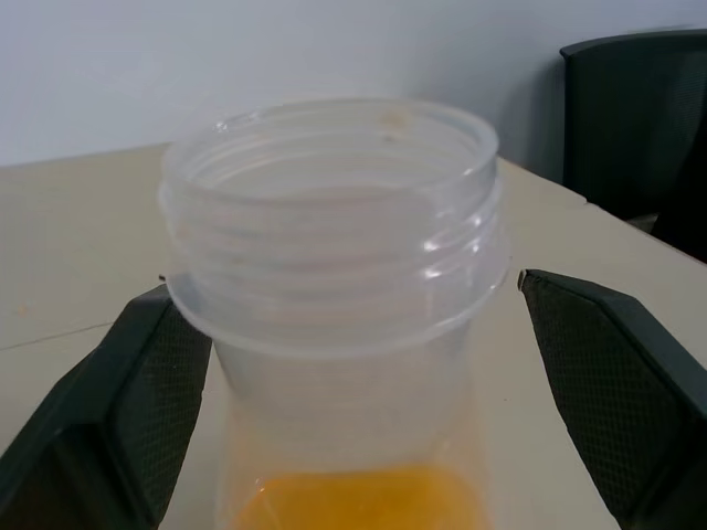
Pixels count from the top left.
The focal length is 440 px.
range delta pixel x=668, y=94 minus pixel x=124, y=378:
0.71 m
closest to lens, pixel x=581, y=304 or pixel x=35, y=343:
pixel x=581, y=304
pixel x=586, y=447 camera depth:
0.07 m
3D dist pixel x=35, y=343 to pixel x=625, y=468:
0.29 m
